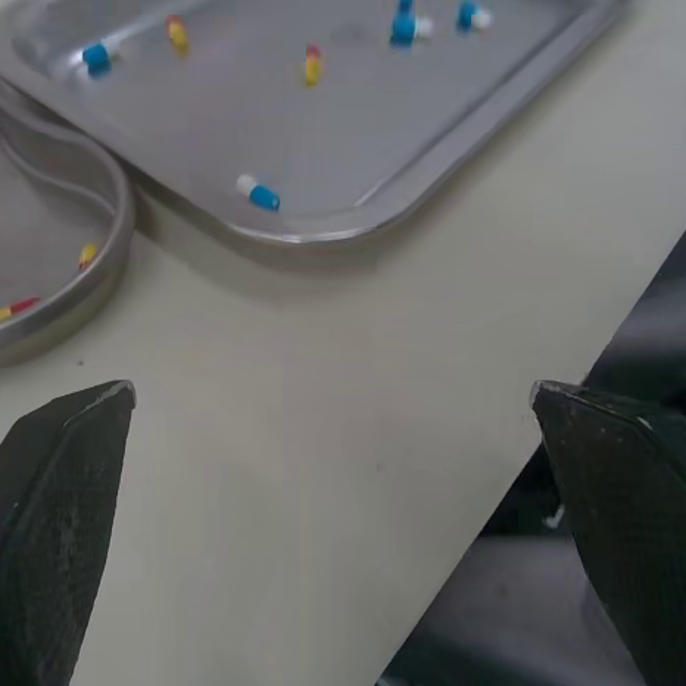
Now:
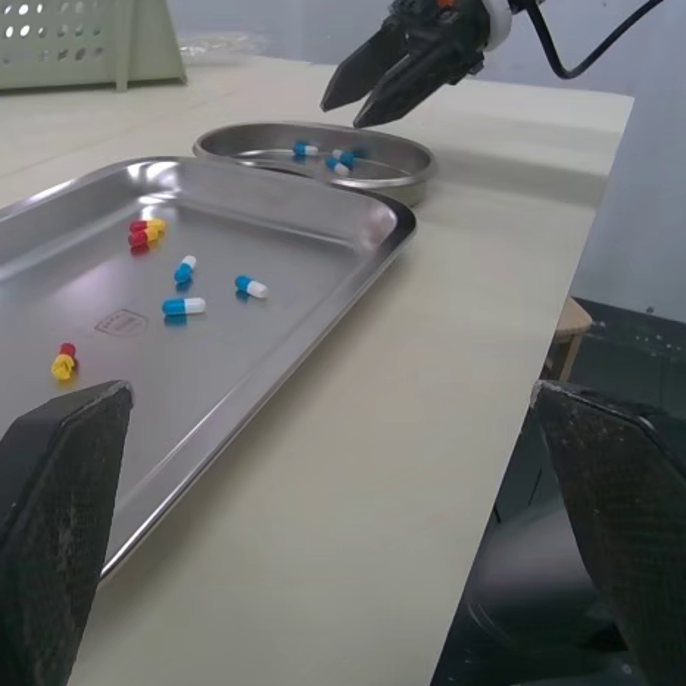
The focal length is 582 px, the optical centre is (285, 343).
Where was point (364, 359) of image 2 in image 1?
[580, 100]
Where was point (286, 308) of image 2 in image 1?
[508, 42]
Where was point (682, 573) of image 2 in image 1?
on the gripper
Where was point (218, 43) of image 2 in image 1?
out of view
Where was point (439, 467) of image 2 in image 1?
[640, 198]
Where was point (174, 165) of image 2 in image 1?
out of view
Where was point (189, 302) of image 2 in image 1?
[419, 22]
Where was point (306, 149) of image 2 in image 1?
out of view
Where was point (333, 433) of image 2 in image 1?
[549, 157]
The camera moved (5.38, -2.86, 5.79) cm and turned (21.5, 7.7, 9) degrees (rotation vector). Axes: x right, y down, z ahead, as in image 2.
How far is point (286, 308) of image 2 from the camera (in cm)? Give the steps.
In image 1: (508, 42)
Lens distortion: small
Without the rotation = (508, 42) rotated by (-21.5, -7.7, -9) degrees = (376, 268)
Shift in x = 376 - 286 = 90 px
Pixels from centre = 376 - 285 = 91 px
Depth = (focal length * move right - pixels from centre * move ahead) / shift = (582 * 5.38 - 91 * 5.79) / 90 = (3131.16 - 526.89) / 90 = 2604.27 / 90 = 28.9 cm
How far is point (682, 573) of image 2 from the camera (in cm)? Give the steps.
In image 1: it moves with the camera, so can't triangulate
Estimated depth: about 6.7 cm
